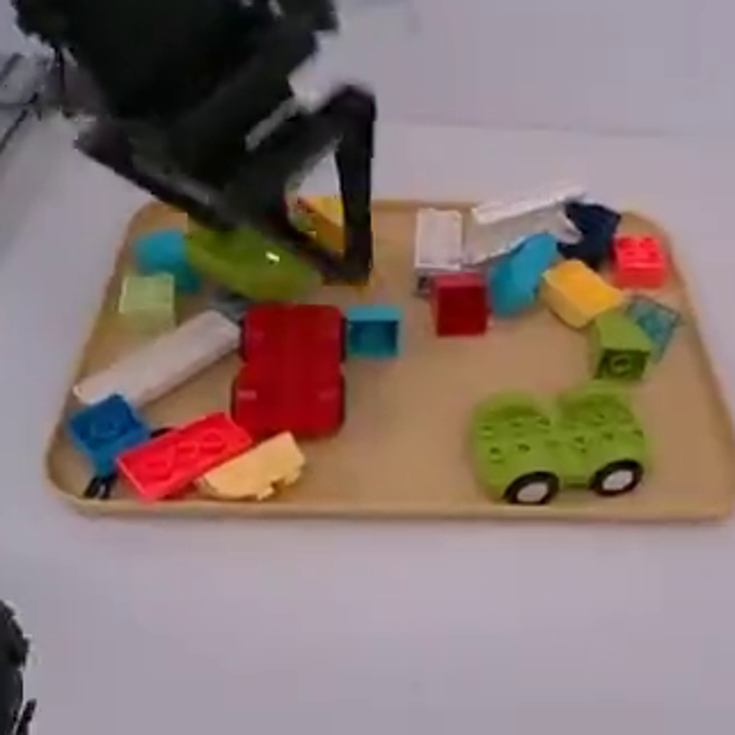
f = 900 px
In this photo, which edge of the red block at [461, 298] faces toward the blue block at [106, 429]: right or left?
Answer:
left
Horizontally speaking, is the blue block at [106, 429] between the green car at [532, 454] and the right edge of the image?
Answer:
no
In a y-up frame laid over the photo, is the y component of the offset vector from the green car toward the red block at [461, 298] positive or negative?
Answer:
positive
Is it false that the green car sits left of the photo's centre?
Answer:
yes
